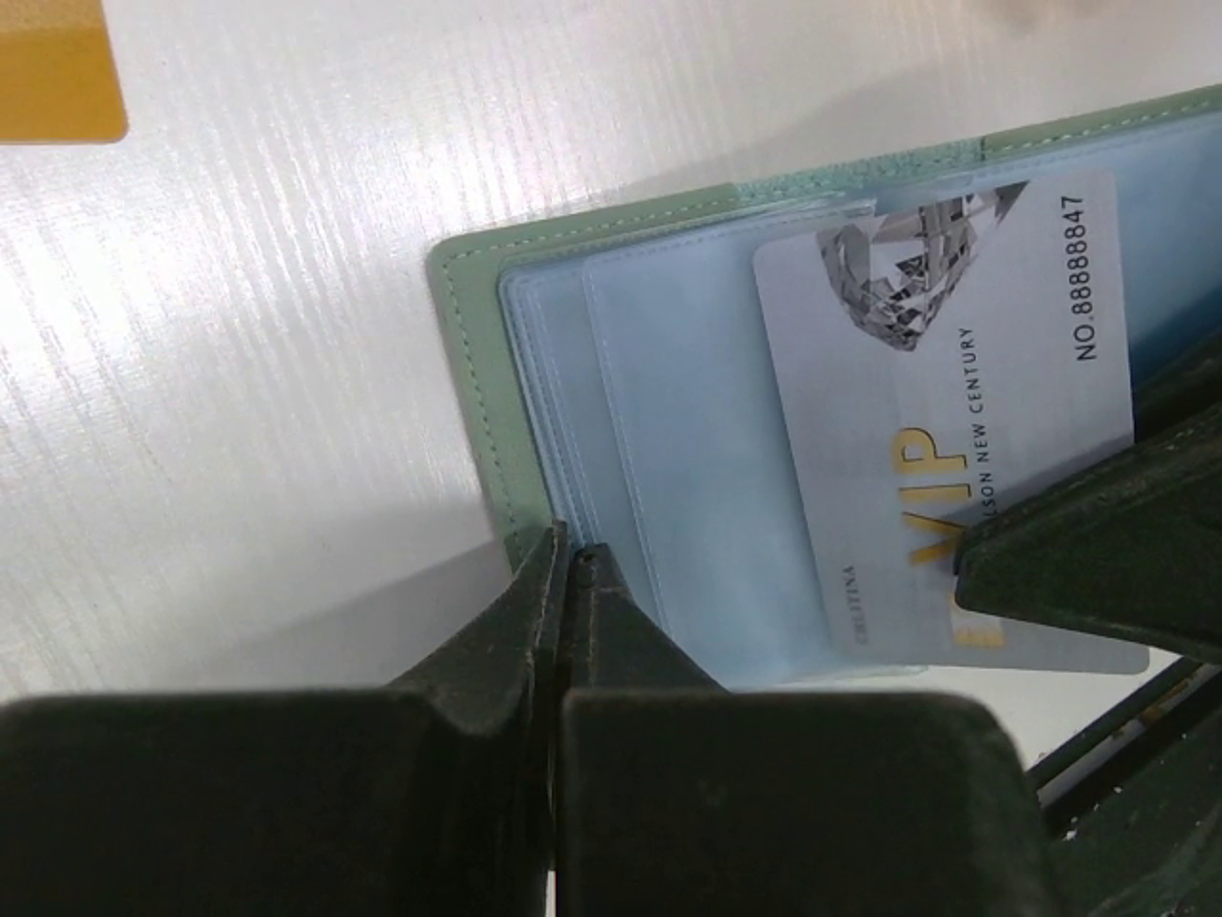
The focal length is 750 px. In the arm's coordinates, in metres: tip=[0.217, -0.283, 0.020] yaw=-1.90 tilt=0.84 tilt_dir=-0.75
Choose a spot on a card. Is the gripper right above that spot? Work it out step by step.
Card: at (948, 342)
Going straight down, the gripper lands at: (570, 553)
Offset right in the picture ≈ 0.042 m
Offset up in the picture ≈ 0.043 m
Picture right, in the arm's axes = (cos(yaw), sin(yaw)) = (cos(-1.90), sin(-1.90)) = (-0.323, -0.946)
Picture up, in the arm's axes = (-sin(yaw), cos(yaw)) = (0.946, -0.323)
Move = offset right · picture right + offset up · picture up = 0.042 · (-0.323, -0.946) + 0.043 · (0.946, -0.323) = (0.027, -0.054) m
New position = tip + move = (0.217, -0.283) + (0.027, -0.054) = (0.244, -0.337) m
Distance to move = √(0.027² + (-0.054)²) = 0.060 m
Lined up (within 0.02 m)? 0.060 ≥ 0.02, so no
